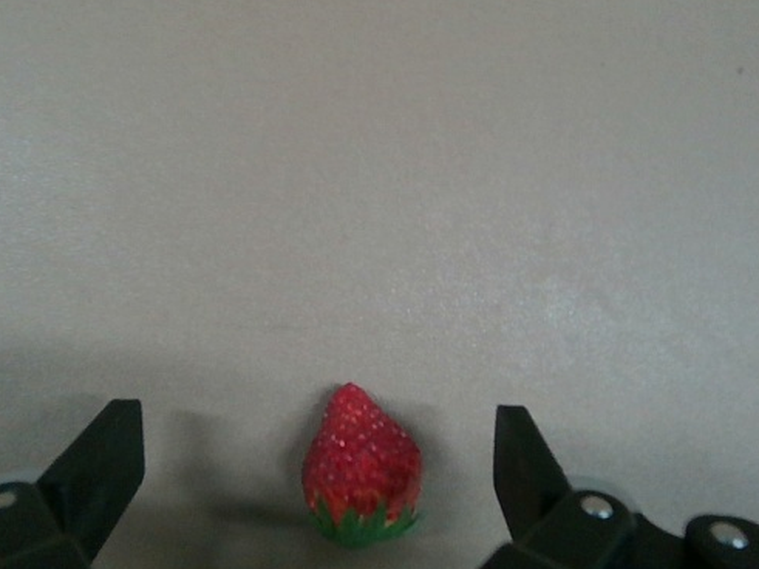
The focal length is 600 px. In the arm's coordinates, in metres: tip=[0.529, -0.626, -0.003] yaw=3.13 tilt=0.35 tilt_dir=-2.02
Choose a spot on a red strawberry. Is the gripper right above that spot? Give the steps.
Red strawberry: at (360, 480)
Where the gripper would land: (319, 438)
Gap right in the picture ≈ 0.009 m
Gap up in the picture ≈ -0.009 m
Picture right, in the arm's axes = (cos(yaw), sin(yaw)) = (cos(3.13), sin(3.13)) = (-1.000, 0.012)
Picture up, in the arm's axes = (-sin(yaw), cos(yaw)) = (-0.012, -1.000)
Move = gap right × picture right + gap up × picture up = 0.009 × (-1.000, 0.012) + (-0.009) × (-0.012, -1.000) = (-0.009, 0.009) m
Goal = tip + move = (0.529, -0.626) + (-0.009, 0.009) = (0.520, -0.617) m
Length of the move = √((-0.009)² + 0.009²) = 0.013 m
Lined up (within 0.02 m)? 0.013 < 0.02, so yes
